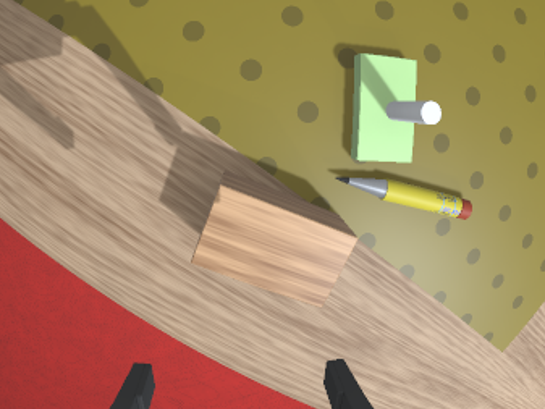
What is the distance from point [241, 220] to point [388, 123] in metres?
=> 0.12m
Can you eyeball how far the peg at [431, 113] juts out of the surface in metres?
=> 0.05m
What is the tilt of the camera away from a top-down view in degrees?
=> 16°
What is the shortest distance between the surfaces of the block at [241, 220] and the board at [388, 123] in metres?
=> 0.04m
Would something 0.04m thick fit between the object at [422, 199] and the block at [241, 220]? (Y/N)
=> N
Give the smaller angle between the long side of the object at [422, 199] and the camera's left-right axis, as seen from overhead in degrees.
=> 13°
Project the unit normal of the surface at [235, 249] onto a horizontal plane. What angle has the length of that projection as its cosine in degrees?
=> 90°
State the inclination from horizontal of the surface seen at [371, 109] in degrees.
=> 0°
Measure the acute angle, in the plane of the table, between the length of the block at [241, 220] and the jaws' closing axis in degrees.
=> 22°
